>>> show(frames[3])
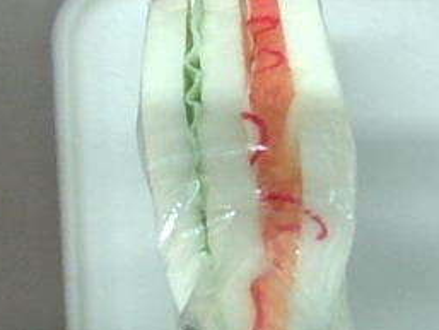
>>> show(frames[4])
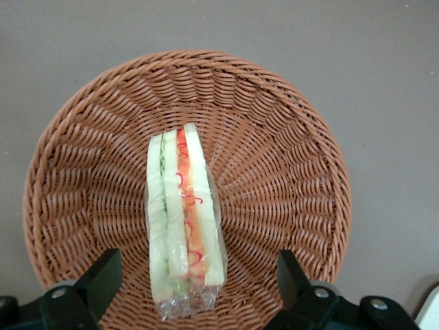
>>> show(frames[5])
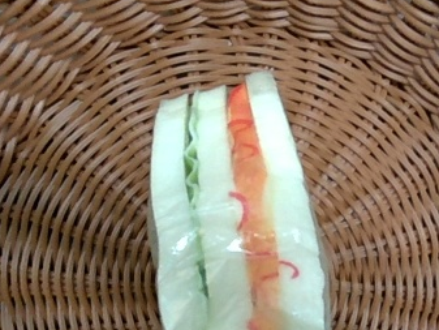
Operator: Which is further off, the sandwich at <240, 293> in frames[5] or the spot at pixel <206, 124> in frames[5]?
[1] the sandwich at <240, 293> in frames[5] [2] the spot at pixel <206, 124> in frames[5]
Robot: [2]
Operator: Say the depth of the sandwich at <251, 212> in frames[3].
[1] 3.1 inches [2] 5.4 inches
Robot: [2]
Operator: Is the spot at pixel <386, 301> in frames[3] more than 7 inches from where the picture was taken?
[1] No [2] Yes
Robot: [2]
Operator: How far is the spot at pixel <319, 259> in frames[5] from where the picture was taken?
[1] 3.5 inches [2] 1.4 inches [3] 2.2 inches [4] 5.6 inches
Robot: [4]
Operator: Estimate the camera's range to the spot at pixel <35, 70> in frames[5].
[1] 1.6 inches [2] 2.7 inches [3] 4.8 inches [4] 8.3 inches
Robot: [4]
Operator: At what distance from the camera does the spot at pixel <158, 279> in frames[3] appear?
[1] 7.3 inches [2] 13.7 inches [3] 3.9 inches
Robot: [2]
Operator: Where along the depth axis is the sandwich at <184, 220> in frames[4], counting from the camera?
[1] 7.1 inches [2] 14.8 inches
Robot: [1]
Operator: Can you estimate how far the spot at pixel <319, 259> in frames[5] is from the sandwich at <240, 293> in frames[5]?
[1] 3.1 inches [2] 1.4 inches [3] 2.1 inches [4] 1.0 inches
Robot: [4]
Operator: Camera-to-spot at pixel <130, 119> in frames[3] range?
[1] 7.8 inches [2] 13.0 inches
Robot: [2]
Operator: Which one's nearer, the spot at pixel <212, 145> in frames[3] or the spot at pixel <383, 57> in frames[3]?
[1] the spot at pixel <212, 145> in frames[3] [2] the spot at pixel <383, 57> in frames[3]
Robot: [1]
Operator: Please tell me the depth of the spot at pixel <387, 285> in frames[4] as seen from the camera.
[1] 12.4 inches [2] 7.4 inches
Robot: [1]
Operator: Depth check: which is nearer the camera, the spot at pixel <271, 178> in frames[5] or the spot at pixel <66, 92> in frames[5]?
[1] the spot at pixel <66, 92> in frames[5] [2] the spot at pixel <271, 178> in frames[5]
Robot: [2]
